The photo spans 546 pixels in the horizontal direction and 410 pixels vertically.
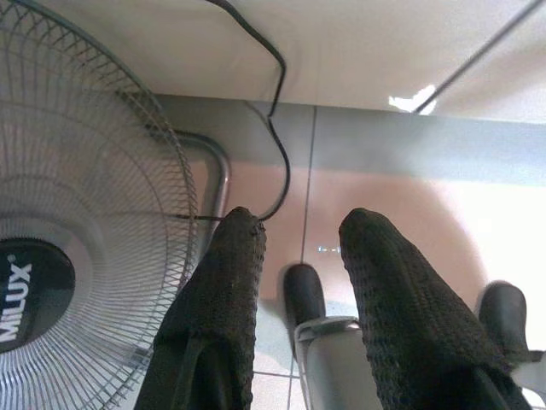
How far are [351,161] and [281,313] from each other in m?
0.305

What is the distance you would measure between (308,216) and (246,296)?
1.851ft

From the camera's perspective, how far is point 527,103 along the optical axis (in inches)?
20.42

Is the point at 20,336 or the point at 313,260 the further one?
the point at 313,260

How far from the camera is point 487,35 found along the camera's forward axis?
346 mm

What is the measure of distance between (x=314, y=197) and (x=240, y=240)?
1.823 ft

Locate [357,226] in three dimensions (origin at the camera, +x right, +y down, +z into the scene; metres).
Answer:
(0.022, 0.006, 0.092)

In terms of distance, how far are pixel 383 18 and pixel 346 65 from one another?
10.2 cm

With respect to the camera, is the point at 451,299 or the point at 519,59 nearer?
the point at 451,299

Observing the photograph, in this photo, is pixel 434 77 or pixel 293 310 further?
pixel 293 310

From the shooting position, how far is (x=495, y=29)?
335 mm

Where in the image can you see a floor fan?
(78, 257)

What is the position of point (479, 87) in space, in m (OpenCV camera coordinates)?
(0.276, -0.158, 0.465)

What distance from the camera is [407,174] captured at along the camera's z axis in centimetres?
63.4

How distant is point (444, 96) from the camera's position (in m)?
0.510

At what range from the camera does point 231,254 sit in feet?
0.246

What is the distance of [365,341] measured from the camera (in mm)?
78

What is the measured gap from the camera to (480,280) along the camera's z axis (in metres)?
0.611
